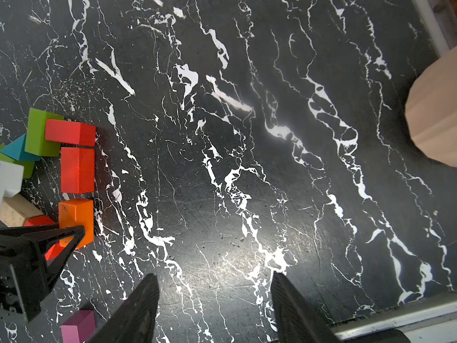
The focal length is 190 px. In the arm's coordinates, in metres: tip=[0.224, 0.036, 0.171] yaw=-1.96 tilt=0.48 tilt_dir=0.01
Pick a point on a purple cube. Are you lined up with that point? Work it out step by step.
Purple cube: at (78, 327)
Going straight down, the gripper lands at: (242, 211)
Offset right in the image ≈ -0.230 m
Offset up in the image ≈ -0.164 m
Image right, in the arm's axes = (cos(yaw), sin(yaw)) = (cos(-1.96), sin(-1.96)) = (-0.379, -0.925)
Image up, in the arm's axes = (-sin(yaw), cos(yaw)) = (0.925, -0.379)
Move = offset right × image right + offset up × image up = -0.230 × (-0.379, -0.925) + (-0.164) × (0.925, -0.379) = (-0.065, 0.275) m
New position = tip + move = (0.224, 0.036) + (-0.065, 0.275) = (0.159, 0.311) m
Distance to move = √((-0.065)² + 0.275²) = 0.283 m
Lined up (within 0.02 m)? 0.283 ≥ 0.02, so no
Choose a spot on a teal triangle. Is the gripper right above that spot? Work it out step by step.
Teal triangle: at (13, 150)
Going straight down, the gripper lands at: (242, 211)
Offset right in the image ≈ -0.331 m
Offset up in the image ≈ 0.075 m
Image right, in the arm's axes = (cos(yaw), sin(yaw)) = (cos(-1.96), sin(-1.96)) = (-0.379, -0.925)
Image up, in the arm's axes = (-sin(yaw), cos(yaw)) = (0.925, -0.379)
Move = offset right × image right + offset up × image up = -0.331 × (-0.379, -0.925) + 0.075 × (0.925, -0.379) = (0.195, 0.278) m
New position = tip + move = (0.224, 0.036) + (0.195, 0.278) = (0.419, 0.314) m
Distance to move = √(0.195² + 0.278²) = 0.340 m
Lined up (within 0.02 m)? 0.340 ≥ 0.02, so no
